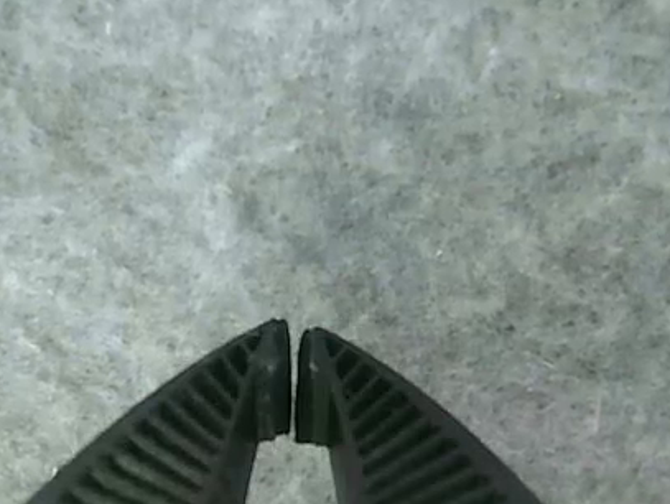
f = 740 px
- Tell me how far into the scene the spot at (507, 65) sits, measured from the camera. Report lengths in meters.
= 0.123
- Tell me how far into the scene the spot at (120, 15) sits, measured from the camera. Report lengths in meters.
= 0.121
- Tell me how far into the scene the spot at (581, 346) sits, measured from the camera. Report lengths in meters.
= 0.134
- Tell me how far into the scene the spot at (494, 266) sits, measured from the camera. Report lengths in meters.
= 0.130
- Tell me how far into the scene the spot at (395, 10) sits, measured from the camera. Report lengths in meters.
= 0.121
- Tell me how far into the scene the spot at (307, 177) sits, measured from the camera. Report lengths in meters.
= 0.127
